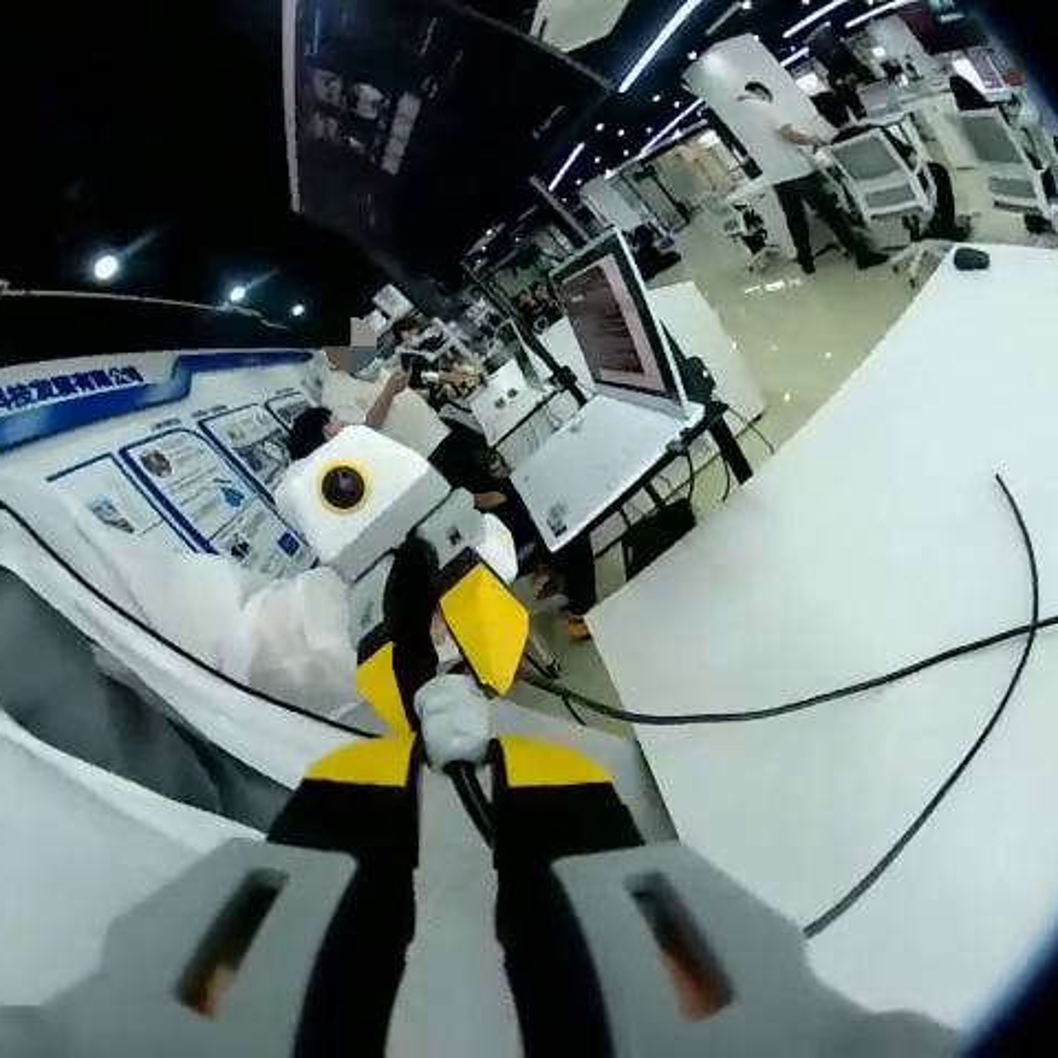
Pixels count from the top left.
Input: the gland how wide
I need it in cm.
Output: 1.9
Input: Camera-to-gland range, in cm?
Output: 11.9
